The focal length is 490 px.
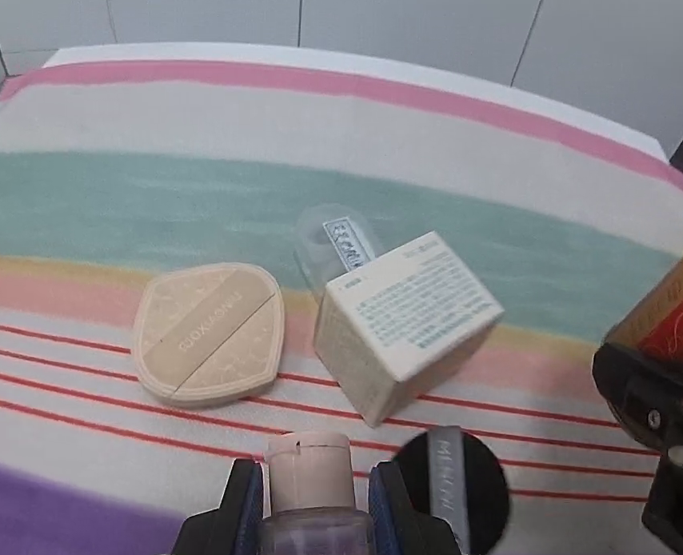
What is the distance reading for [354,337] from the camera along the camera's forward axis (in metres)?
0.166

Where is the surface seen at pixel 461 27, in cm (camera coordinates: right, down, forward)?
(25.1, -52.8, 91.3)

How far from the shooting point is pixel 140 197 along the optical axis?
255 millimetres

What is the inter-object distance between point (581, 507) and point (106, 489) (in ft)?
0.663

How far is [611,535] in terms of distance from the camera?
17.4 centimetres

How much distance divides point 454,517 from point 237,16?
3.609ft

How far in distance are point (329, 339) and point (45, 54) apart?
4.574 feet

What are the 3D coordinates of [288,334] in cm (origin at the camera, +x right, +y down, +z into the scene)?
(-2.3, 2.5, 21.4)

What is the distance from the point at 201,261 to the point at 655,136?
3.763 feet

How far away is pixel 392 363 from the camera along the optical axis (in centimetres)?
15.5

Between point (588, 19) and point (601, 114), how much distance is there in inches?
9.55

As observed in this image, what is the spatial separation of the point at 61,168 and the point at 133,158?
4.9 centimetres

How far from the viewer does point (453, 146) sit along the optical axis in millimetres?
310

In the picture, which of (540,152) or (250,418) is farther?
(540,152)

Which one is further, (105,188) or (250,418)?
(105,188)

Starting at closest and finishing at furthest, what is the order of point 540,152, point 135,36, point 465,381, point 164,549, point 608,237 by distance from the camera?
point 164,549 < point 465,381 < point 608,237 < point 540,152 < point 135,36

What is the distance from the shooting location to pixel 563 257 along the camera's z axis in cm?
26.5

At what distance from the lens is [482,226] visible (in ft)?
0.885

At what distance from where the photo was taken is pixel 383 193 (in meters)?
0.275

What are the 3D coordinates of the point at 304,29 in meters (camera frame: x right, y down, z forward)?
(-0.073, -0.553, 0.991)

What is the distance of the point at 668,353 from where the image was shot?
0.124 meters

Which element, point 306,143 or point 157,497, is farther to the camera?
point 306,143

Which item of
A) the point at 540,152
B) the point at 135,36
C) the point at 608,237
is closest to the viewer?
the point at 608,237
